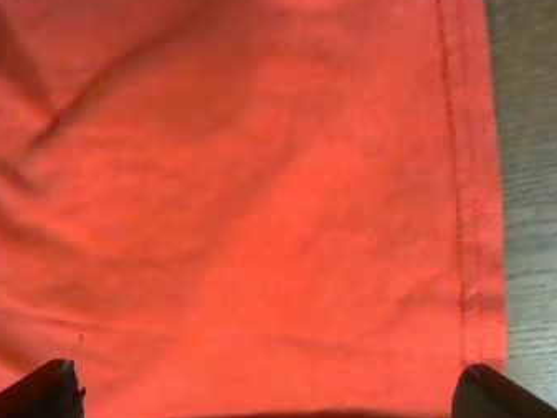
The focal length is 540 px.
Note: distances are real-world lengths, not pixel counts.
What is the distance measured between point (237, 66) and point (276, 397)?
132 mm

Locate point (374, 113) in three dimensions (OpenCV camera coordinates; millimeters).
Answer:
(33, -33, 183)

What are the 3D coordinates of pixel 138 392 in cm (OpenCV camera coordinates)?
(-6.1, 8.0, 23.4)

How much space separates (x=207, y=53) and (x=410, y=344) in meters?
0.131

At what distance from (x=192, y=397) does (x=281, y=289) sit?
65 mm

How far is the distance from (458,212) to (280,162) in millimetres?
65

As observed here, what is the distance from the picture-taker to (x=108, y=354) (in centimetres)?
23.1

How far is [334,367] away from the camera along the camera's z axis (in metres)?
0.212

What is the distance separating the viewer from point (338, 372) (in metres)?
0.213

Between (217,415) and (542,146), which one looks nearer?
(542,146)

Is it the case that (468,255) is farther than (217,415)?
No

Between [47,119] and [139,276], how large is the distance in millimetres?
73

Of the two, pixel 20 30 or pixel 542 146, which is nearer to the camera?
pixel 542 146

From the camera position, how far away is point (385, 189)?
18.9 centimetres

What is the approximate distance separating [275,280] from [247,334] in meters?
0.027

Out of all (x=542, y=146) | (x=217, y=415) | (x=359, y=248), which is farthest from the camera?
(x=217, y=415)

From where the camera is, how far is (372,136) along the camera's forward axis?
185 mm

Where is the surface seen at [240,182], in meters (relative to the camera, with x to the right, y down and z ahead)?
(-0.014, -0.010, 0.199)

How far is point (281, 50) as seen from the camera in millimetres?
182

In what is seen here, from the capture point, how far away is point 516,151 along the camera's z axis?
0.585 feet

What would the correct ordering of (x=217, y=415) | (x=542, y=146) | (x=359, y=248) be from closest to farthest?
(x=542, y=146) → (x=359, y=248) → (x=217, y=415)

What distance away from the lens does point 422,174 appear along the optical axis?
0.186m

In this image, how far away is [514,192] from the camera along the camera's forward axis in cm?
18.2
